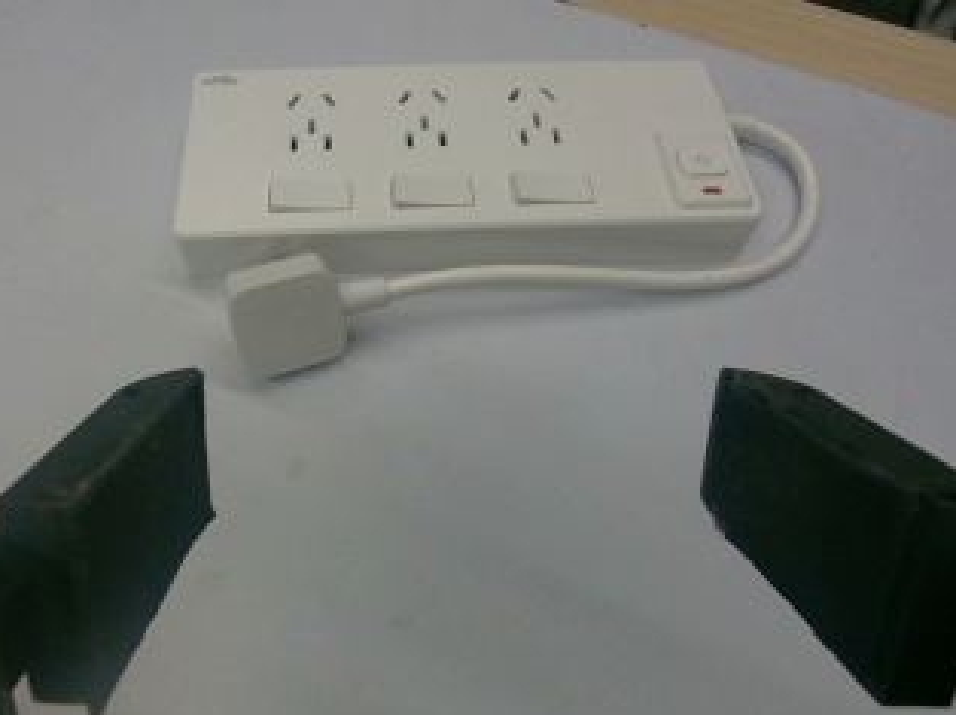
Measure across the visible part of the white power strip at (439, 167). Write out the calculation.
True size ≈ 20.8 cm
Opposite edges: (182, 175), (742, 159)
Size in pixels = √((742 - 182)² + (175 - 159)²) = 560 px
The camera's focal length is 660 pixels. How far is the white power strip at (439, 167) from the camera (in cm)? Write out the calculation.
Distance from the camera = focal length · true size / size in pixels = 660 · 20.8 / 560 = 24.5 cm
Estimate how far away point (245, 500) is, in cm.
21.1
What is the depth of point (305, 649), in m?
0.190
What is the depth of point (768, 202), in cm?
27.0
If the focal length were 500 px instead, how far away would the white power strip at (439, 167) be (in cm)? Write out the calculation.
Distance from the camera = focal length · true size / size in pixels = 500 · 20.8 / 560 = 18.6 cm
